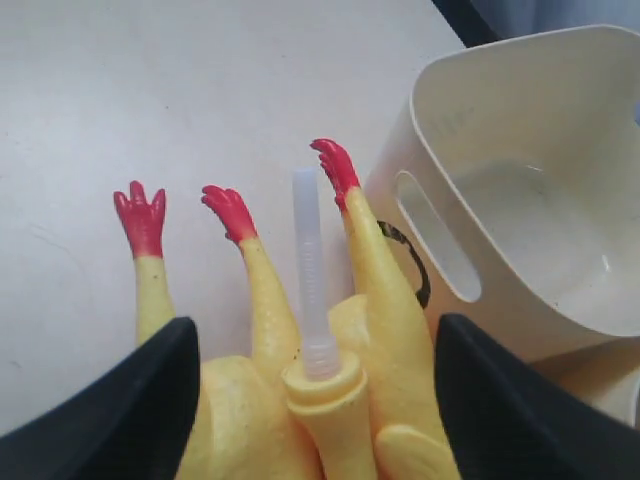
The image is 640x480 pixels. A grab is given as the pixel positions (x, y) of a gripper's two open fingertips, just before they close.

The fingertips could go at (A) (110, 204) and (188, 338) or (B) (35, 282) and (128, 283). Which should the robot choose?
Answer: A

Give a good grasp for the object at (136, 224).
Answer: [[107, 275], [187, 267]]

